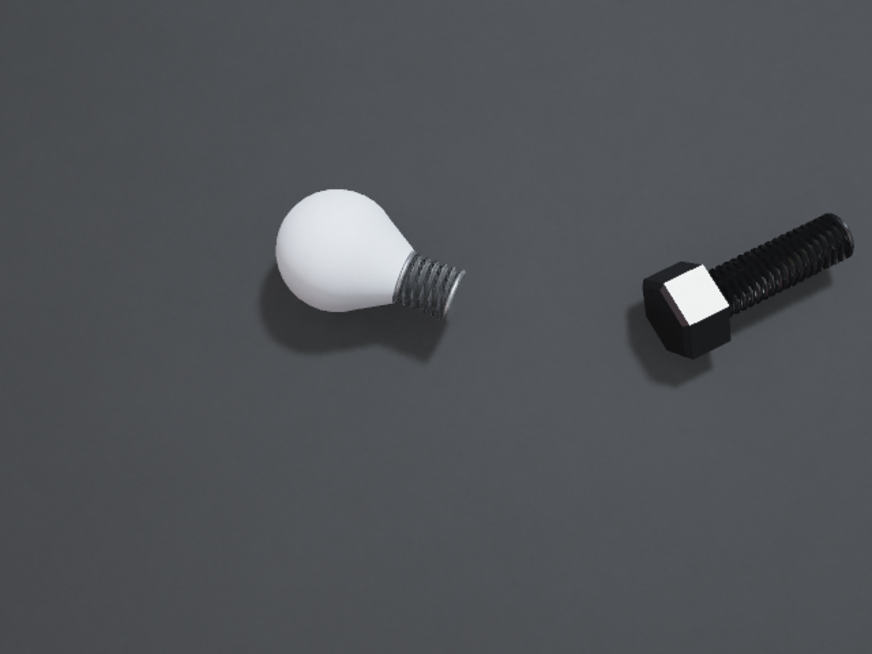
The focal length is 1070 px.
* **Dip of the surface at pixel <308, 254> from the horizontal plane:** 34 deg
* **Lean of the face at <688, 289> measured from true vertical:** 90 deg
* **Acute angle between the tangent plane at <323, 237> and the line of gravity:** 76 deg
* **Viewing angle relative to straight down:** 20 deg
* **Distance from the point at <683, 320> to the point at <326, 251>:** 10 cm
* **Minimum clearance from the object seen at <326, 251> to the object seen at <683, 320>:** 5 cm
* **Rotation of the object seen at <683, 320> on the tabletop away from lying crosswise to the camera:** 27 deg
